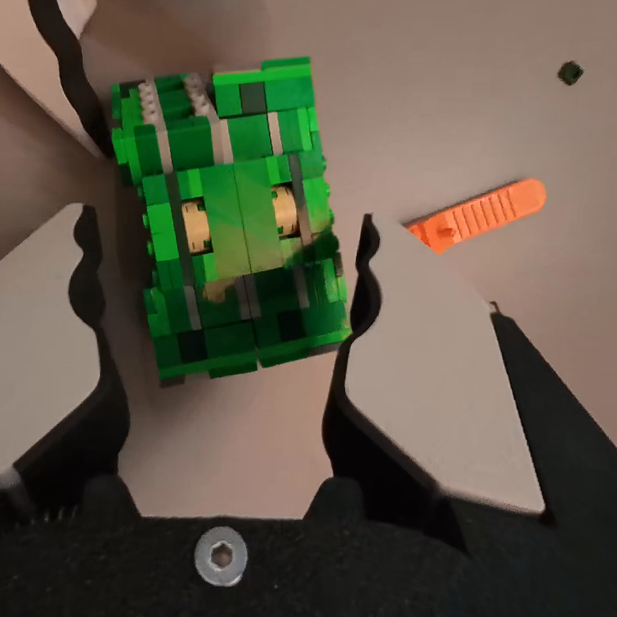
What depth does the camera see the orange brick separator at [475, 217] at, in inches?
8.4 in

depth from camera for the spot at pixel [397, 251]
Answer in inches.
4.3 in

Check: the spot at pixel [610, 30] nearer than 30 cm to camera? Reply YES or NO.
YES

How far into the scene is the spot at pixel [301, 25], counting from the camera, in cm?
18.2 cm

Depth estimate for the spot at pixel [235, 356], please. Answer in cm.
14.5 cm

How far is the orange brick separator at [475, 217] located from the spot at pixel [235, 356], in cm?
13.0 cm

